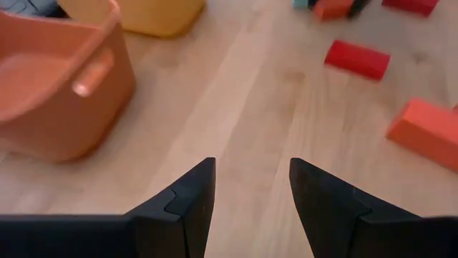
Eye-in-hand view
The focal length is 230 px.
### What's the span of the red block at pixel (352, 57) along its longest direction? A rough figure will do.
Lengthwise, the red block at pixel (352, 57) comes in at around 6 centimetres.

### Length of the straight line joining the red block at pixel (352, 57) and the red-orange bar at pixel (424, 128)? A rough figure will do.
The 3D distance between the red block at pixel (352, 57) and the red-orange bar at pixel (424, 128) comes to 10 centimetres.

